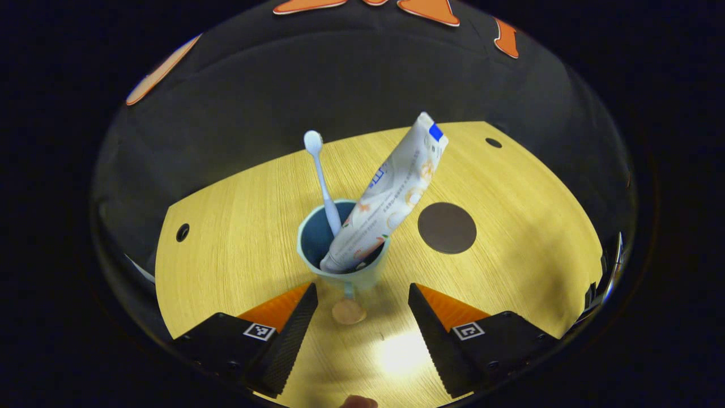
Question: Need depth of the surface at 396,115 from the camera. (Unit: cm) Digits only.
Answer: 42.7

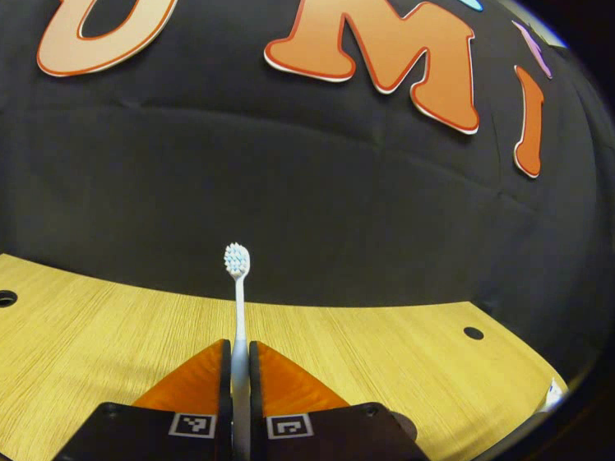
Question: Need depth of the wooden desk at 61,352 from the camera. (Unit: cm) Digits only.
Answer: 18.1

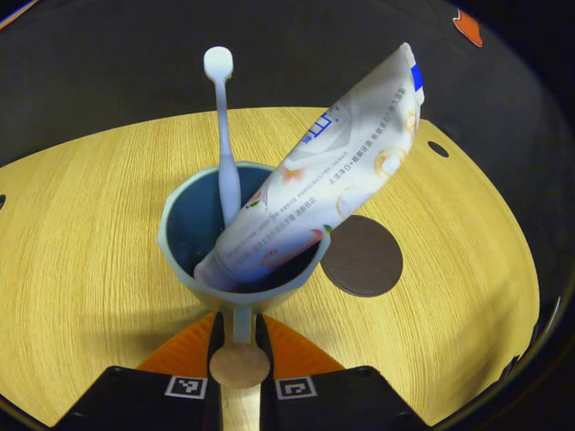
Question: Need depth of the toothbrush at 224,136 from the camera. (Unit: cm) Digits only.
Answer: 14.0

